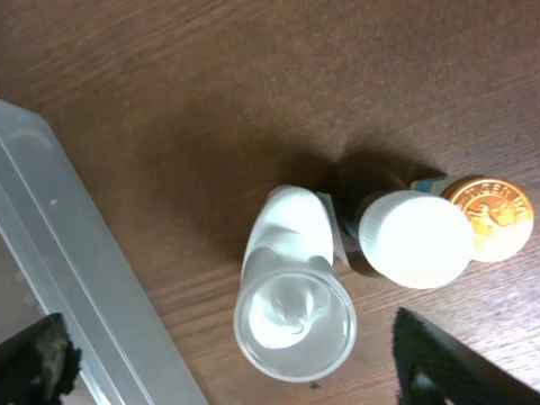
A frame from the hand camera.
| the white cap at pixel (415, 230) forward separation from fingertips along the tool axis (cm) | 2.6 |
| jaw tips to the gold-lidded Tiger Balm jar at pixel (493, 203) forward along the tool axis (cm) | 7.7 |
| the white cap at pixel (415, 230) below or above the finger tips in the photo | above |
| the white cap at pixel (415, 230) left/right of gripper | right |
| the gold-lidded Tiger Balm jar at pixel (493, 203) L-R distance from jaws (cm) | 12.4 right |
